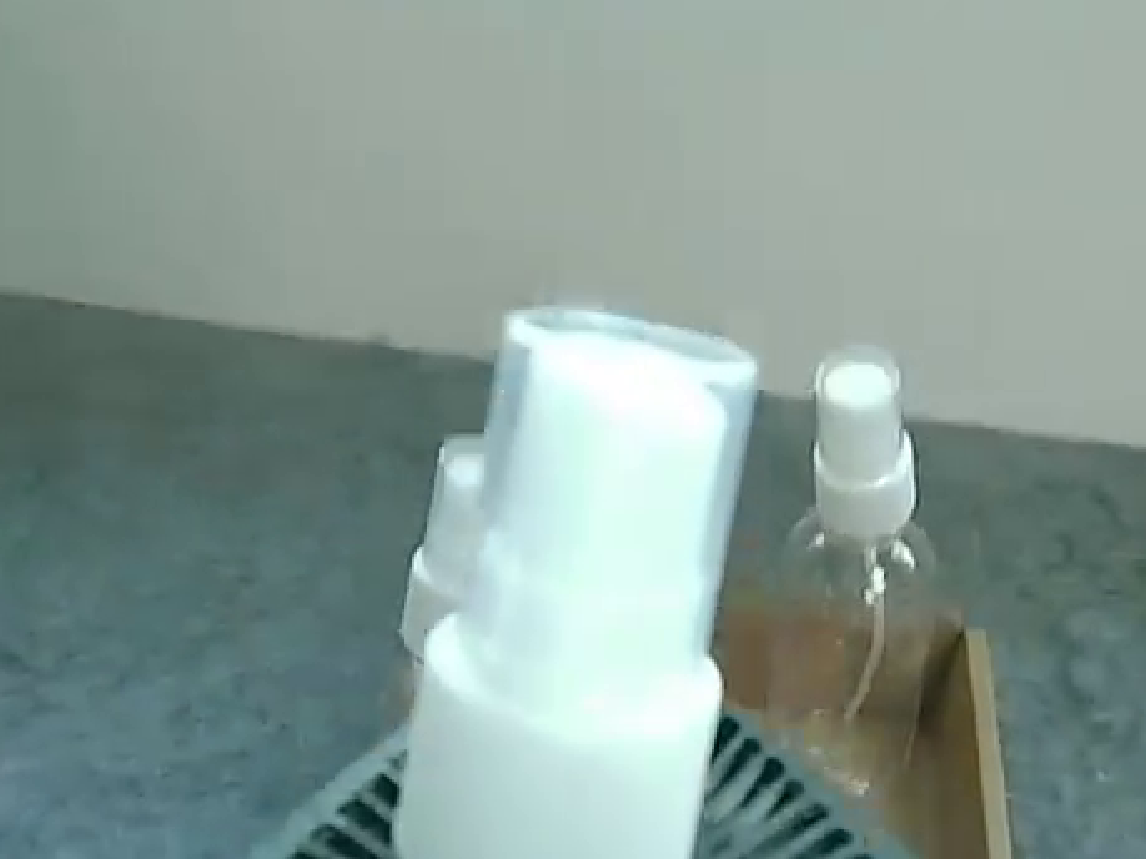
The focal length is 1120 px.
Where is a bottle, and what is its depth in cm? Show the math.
Pixel: (857, 620)
Opposite edges: (783, 556), (937, 587)
Apparent size = sqrt((937 - 783)^2 + (587 - 556)^2) = 157 px
True size ≈ 3.9 cm
Distance from the camera = focal length * true size / apparent size = 1120 * 3.9 / 157 = 27.8 cm
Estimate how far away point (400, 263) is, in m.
0.483
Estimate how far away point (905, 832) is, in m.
0.319
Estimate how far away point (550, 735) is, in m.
0.084
